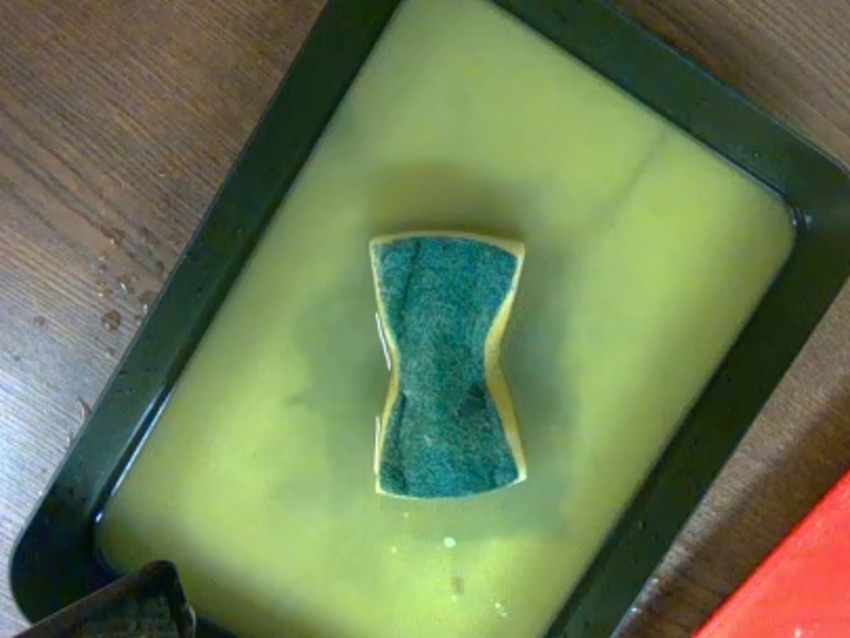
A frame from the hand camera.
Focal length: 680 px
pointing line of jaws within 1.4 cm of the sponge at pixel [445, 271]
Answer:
no
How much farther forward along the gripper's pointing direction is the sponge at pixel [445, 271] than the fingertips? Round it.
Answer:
15 cm
